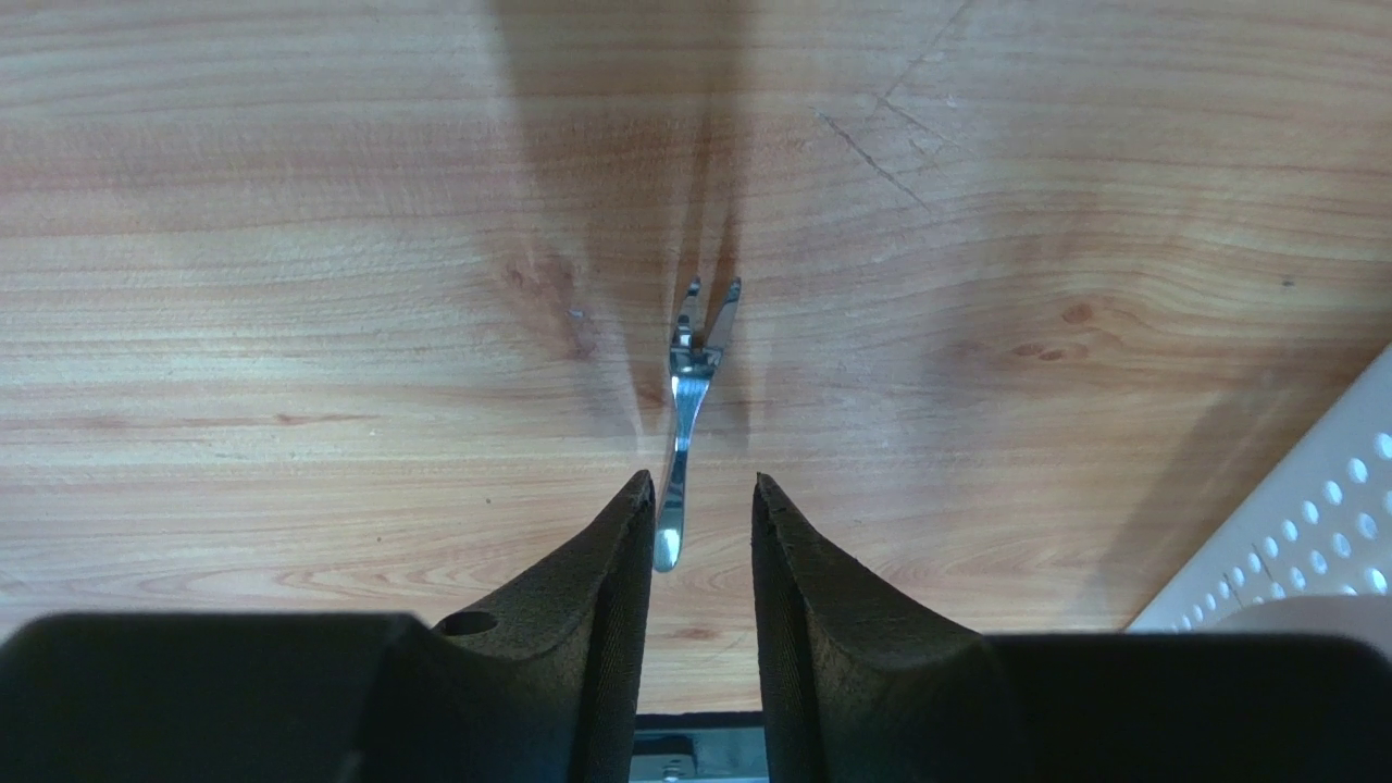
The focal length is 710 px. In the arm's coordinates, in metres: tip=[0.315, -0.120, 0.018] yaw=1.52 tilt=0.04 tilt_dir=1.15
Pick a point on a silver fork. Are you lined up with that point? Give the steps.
Silver fork: pixel (693, 362)
Where the gripper would land: (701, 446)
Gap right in the image ≈ -0.001 m
Gap up in the image ≈ 0.029 m
Image right, in the arm's axes = (cos(yaw), sin(yaw)) = (cos(1.52), sin(1.52)) = (0.051, 0.999)
Image up, in the arm's axes = (-sin(yaw), cos(yaw)) = (-0.999, 0.051)
Move = gap right × image right + gap up × image up = -0.001 × (0.051, 0.999) + 0.029 × (-0.999, 0.051) = (-0.029, 0.000) m
Goal = tip + move = (0.315, -0.120) + (-0.029, 0.000) = (0.286, -0.120) m
Distance to move = √((-0.029)² + 0.000²) = 0.029 m
Lined up (within 0.02 m)? 0.029 ≥ 0.02, so no
